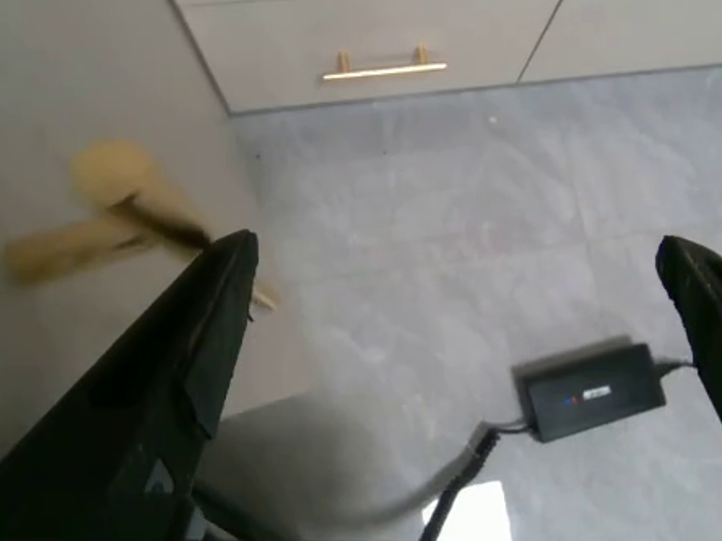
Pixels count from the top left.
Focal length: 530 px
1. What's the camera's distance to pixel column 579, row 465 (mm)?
779 millimetres
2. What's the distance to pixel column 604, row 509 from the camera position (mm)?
774 millimetres
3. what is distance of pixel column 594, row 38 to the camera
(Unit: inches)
24.4 inches
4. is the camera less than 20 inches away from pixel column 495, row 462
nope
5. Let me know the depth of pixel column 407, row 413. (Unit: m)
0.791 metres
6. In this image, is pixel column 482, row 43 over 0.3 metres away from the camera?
yep
